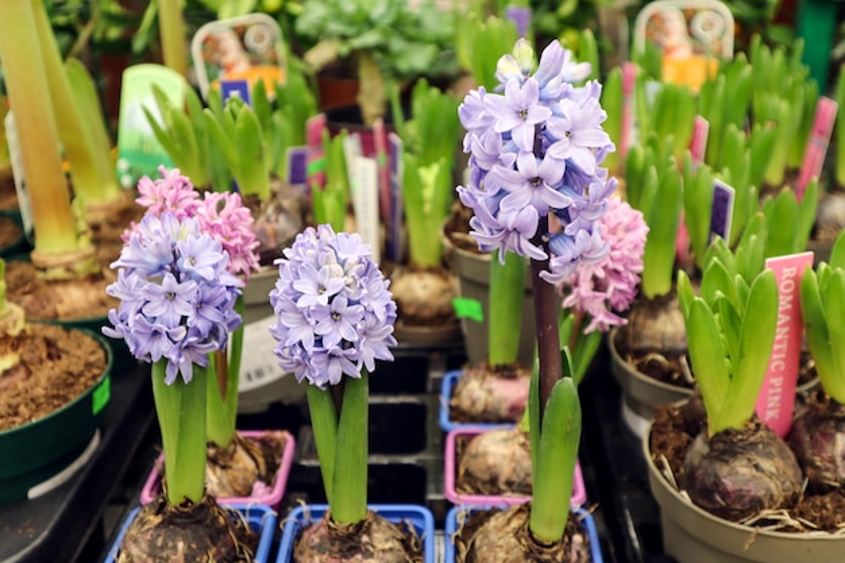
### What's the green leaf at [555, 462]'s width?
around 1.9 cm

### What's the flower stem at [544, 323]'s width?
around 0.9 cm

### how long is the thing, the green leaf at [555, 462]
around 8.3 cm

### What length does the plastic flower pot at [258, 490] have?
around 8.9 cm

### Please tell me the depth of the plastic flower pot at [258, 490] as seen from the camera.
around 79.2 cm

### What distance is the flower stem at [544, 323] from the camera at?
around 66.1 cm

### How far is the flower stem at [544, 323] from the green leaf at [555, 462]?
around 7.2 cm

